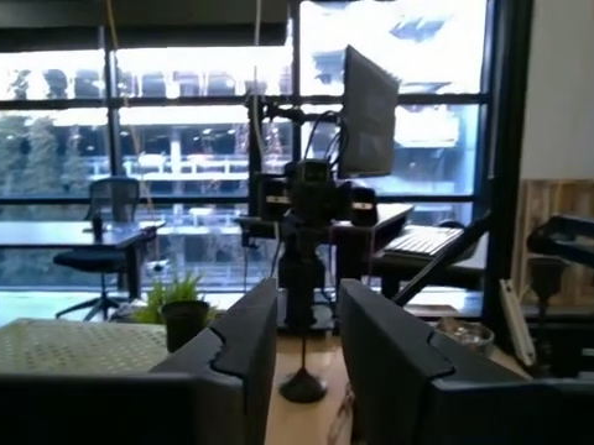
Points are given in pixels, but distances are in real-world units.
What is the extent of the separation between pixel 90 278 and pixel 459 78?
12.190ft

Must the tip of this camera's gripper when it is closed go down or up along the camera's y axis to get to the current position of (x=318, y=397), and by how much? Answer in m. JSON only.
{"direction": "down", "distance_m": 0.223}

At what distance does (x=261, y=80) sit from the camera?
340.4 cm

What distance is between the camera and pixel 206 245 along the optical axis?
363.7cm

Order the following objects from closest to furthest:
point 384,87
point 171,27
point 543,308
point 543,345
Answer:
point 543,345, point 543,308, point 384,87, point 171,27

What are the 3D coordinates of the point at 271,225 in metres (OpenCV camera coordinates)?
(-0.083, 0.010, 1.268)

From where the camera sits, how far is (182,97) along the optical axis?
11.241ft

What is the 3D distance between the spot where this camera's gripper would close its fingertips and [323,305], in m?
0.754

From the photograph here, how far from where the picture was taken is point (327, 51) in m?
3.423

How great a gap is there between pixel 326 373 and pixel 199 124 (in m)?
3.189

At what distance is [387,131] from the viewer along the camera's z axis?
1.551m

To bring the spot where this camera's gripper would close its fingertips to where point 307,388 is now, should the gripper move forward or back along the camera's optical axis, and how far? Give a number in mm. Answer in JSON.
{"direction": "forward", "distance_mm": 449}

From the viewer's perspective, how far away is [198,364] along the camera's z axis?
0.199 ft

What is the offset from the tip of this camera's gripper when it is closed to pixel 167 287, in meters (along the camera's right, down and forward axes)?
(-0.193, 0.075, 0.465)

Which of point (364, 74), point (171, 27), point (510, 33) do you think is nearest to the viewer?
point (510, 33)

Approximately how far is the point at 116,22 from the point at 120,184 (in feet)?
4.271

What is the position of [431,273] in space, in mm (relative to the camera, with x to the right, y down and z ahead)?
(248, 96, 760)

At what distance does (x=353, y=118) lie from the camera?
1231 millimetres

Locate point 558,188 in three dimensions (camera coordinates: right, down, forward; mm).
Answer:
(2140, -278, 3419)

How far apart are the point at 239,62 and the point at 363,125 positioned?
2437 mm

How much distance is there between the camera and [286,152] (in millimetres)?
3274

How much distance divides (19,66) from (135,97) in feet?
3.547

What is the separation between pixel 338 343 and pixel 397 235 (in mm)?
669

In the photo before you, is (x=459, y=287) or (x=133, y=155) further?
(x=133, y=155)

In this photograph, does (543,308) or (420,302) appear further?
(420,302)

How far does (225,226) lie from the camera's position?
3618 mm

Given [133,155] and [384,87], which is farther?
[133,155]
